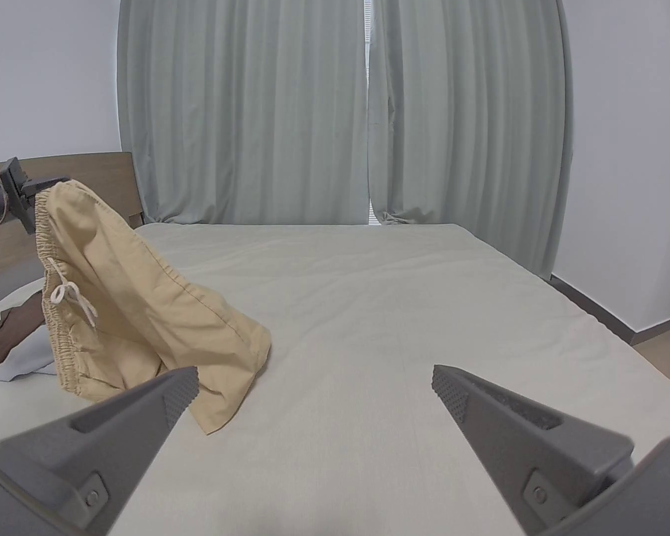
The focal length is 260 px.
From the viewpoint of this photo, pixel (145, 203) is 52.5 in away.
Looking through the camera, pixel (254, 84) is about 44.1 in away.
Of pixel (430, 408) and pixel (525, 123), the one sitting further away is pixel (525, 123).
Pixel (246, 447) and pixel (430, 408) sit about 11.1 in from each other.
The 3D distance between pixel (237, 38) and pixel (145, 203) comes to 44.7 in.
